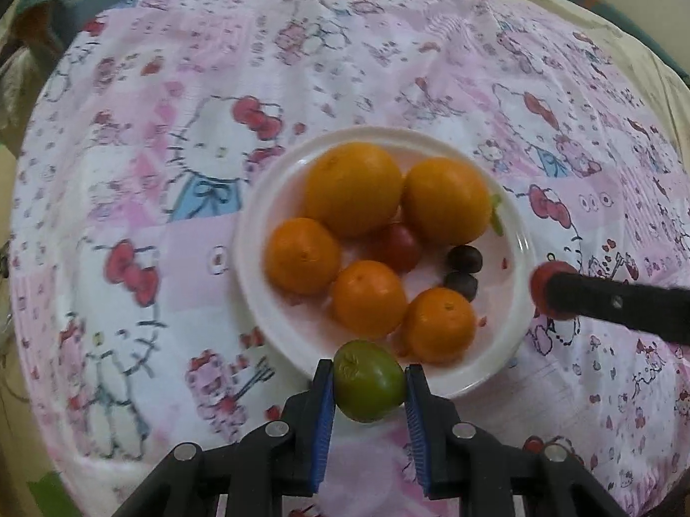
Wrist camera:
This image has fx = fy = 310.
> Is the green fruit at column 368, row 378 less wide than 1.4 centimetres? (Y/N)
N
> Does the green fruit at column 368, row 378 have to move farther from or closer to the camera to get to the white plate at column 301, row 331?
farther
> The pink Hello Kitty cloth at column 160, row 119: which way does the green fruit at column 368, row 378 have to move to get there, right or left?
left
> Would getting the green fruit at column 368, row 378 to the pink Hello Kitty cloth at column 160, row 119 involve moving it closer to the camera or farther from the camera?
farther
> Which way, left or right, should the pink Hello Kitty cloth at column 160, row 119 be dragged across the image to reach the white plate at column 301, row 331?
right
